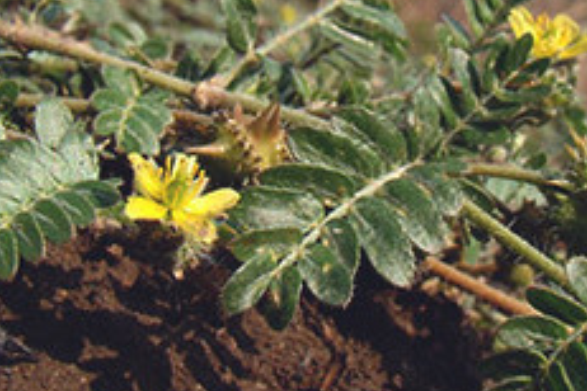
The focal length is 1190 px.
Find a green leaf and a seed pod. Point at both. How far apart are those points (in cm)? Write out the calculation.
Green leaf: pixel (29, 196), depth ~ 13.1 cm
Seed pod: pixel (247, 143), depth ~ 14.2 cm
Gap in the image plane ~ 2.4 cm
Depth gap = 14.2 - 13.1 = 1.1 cm
Total distance = sqrt(gap in the image plane**2 + depth gap**2) = sqrt(2.4**2 + 1.1**2) = 2.6 cm
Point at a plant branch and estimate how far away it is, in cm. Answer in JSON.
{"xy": [74, 49], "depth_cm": 15.9}
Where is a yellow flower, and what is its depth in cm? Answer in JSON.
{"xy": [179, 196], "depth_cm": 13.4}
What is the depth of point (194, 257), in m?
0.137
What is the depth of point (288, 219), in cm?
12.9
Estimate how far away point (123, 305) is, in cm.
14.0
